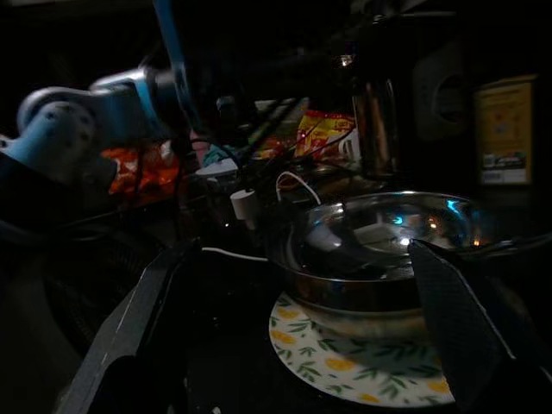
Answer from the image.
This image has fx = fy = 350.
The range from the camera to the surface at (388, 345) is 23.3 cm.
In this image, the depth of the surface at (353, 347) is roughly 24.1 cm.
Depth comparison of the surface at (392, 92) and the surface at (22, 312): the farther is the surface at (22, 312).
